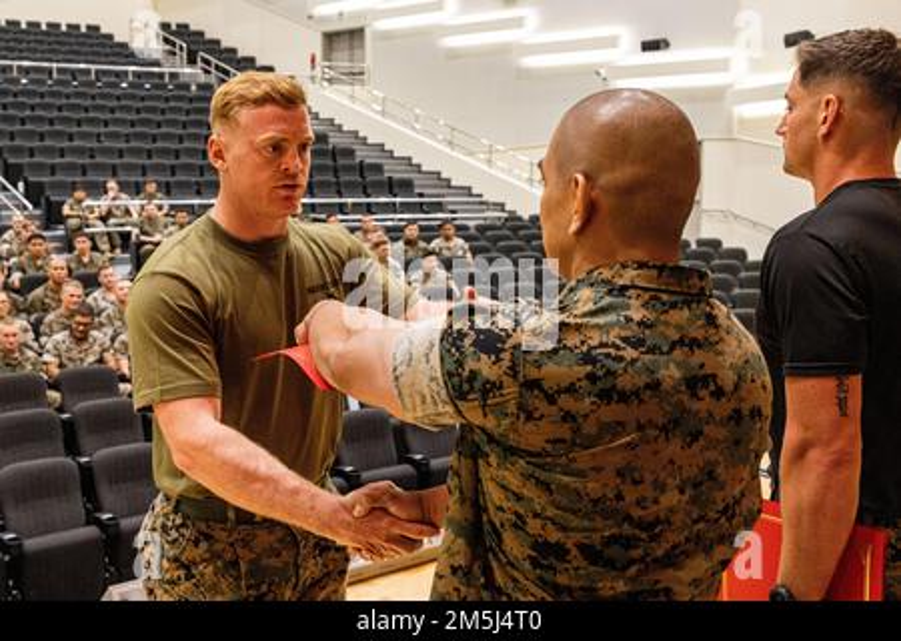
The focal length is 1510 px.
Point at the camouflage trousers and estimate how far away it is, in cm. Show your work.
Location: (235, 559)
Edges: (139, 549), (345, 571)
Size in pixels = √((345 − 139)² + (571 − 549)²) = 207 px
Actual size ≈ 35.0 cm
Distance from the camera = focal length × actual size / size in pixels = 1510 × 35.0 / 207 = 255.3 cm
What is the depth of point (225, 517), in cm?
253.5
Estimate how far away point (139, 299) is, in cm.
241.7
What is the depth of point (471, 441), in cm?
193.7
